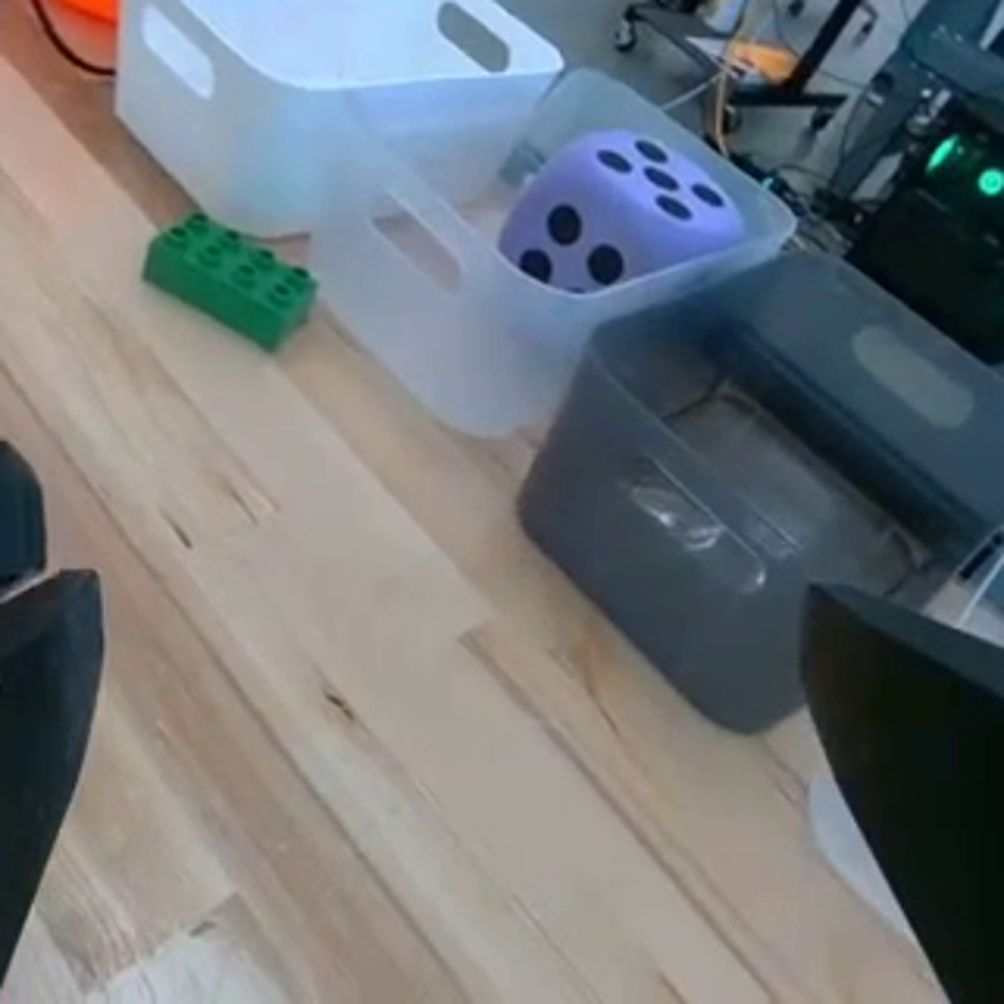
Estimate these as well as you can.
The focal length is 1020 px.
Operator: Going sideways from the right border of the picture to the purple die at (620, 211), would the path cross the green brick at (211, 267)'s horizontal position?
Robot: No.
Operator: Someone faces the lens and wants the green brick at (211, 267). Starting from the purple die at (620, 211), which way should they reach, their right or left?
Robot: Right.
